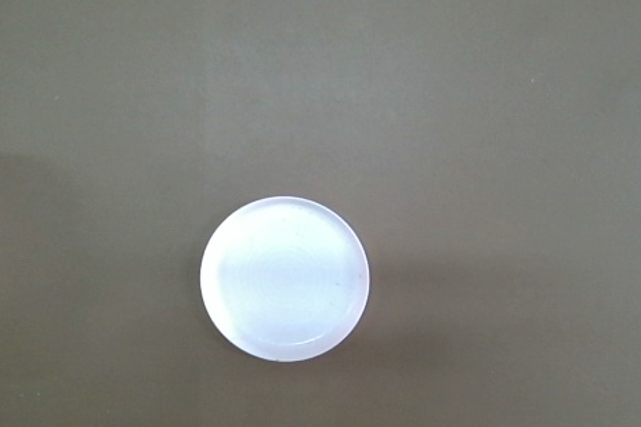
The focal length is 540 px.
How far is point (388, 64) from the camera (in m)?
0.563
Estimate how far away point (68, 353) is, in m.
0.620
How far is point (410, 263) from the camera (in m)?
0.603
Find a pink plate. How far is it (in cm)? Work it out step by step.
Pixel: (285, 278)
Endpoints: (199, 279), (369, 279)
Size in the image = 369 - 199 = 170 px
True size ≈ 18.7 cm
Distance = focal length × true size / size in the image = 540 × 18.7 / 170 = 59.4 cm
